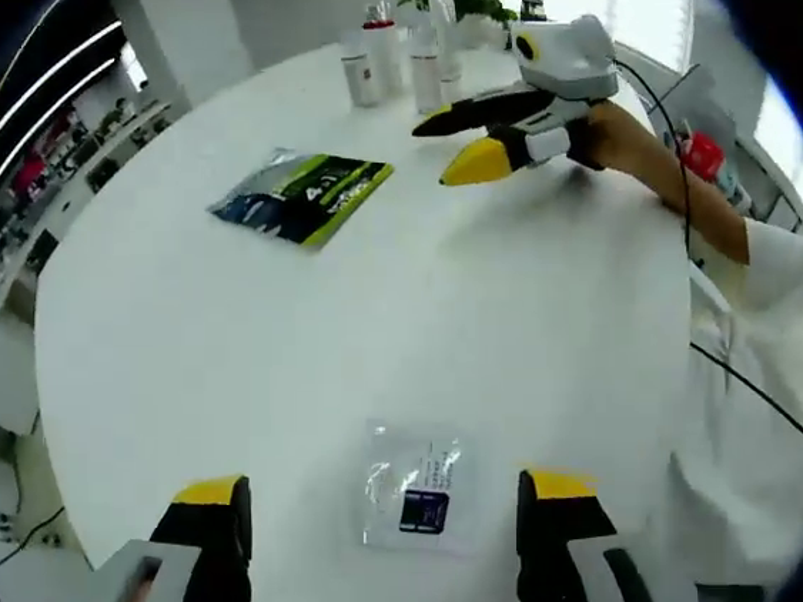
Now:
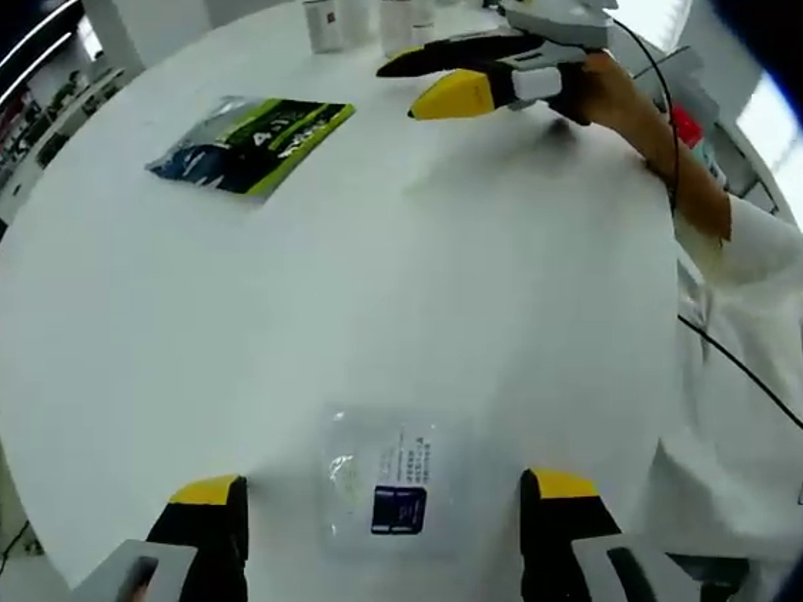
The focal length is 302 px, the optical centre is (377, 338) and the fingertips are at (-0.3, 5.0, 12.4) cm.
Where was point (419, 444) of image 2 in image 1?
[444, 456]
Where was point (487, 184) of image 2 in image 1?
[515, 234]
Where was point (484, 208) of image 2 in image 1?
[510, 259]
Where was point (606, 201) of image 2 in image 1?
[624, 242]
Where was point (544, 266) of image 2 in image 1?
[561, 307]
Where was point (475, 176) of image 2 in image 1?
[505, 227]
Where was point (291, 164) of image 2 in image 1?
[341, 219]
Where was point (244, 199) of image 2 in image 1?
[300, 248]
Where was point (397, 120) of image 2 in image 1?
[432, 179]
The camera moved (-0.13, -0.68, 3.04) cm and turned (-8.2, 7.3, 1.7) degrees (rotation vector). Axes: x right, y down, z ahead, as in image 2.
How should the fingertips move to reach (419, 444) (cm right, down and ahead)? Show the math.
Match in image 1: (444, 456)
Lens distortion: too large to triangulate
Depth by eye ~ 11.8 cm
Right of the camera ~ 1.7 cm
Down from the camera ~ 4.3 cm
Offset = (right, down, depth) - fingertips = (1.7, 4.3, 11.8) - (-0.3, 5.0, 12.4) = (2.0, -0.7, -0.6) cm
Would closing now pinch that exact spot? maybe
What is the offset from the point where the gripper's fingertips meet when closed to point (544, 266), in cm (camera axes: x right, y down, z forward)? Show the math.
Match in image 1: (561, 307)
Lens distortion: too large to triangulate
Depth by eye ~ 14.2 cm
Right of the camera ~ 9.0 cm
Down from the camera ~ -3.9 cm
Offset = (right, down, depth) - fingertips = (9.0, -3.9, 14.2) - (-0.3, 5.0, 12.4) = (9.3, -8.9, 1.8) cm
Would closing now pinch that exact spot? no
